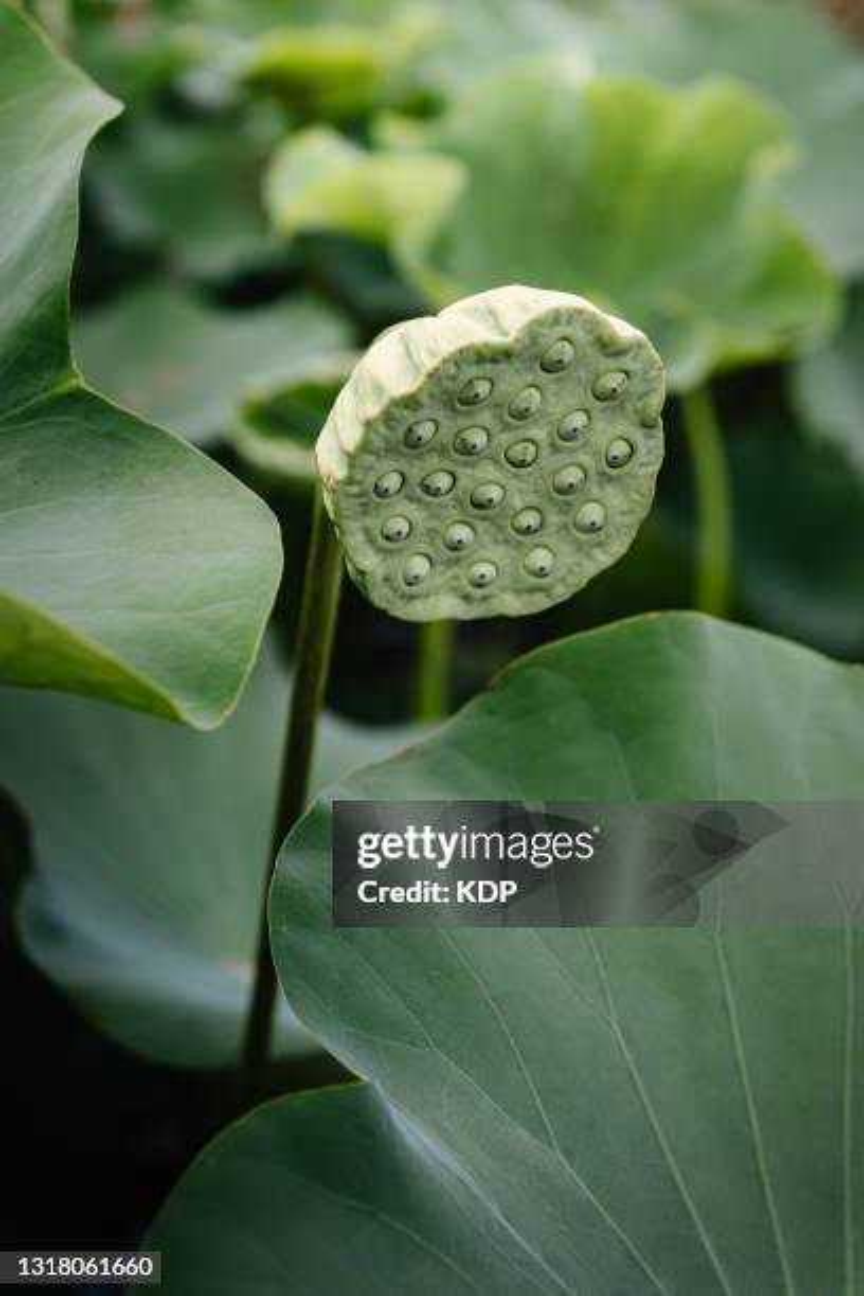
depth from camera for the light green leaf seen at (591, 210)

About 128.7 cm

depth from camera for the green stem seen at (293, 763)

About 74.1 cm

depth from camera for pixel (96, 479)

About 71.2 cm

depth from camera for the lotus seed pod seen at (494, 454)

About 63.2 cm

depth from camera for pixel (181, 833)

About 98.1 cm

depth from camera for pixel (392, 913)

About 70.7 cm

